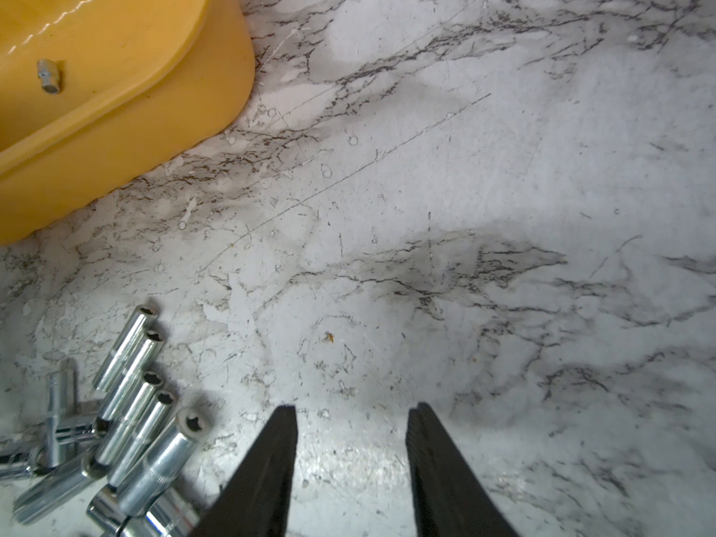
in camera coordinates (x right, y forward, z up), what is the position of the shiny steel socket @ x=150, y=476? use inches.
(-4.0, 6.2, -4.2)
